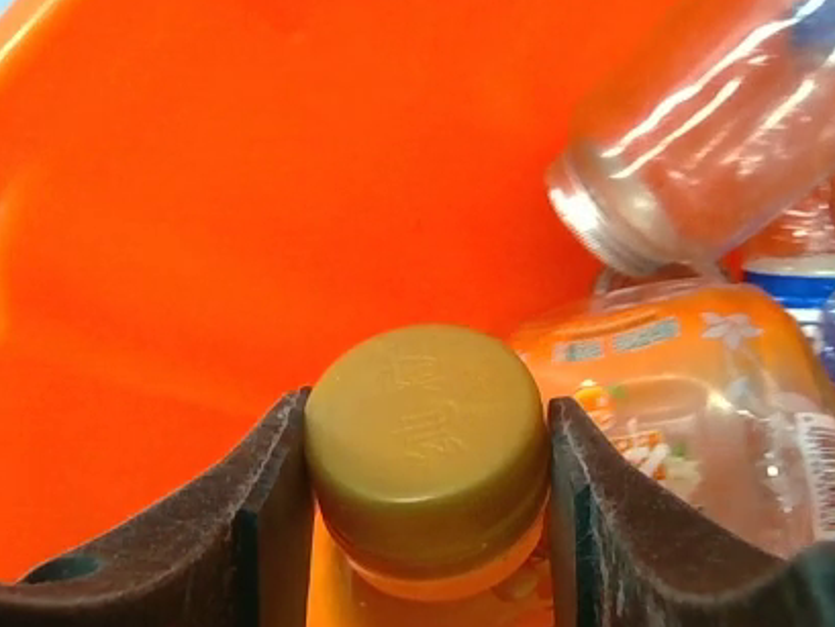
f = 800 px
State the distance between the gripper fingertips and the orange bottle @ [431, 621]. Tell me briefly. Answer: It measures 1.5 inches.
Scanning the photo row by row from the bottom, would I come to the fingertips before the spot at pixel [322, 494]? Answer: No.
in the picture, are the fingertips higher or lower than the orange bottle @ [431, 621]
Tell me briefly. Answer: The fingertips are higher in the picture.
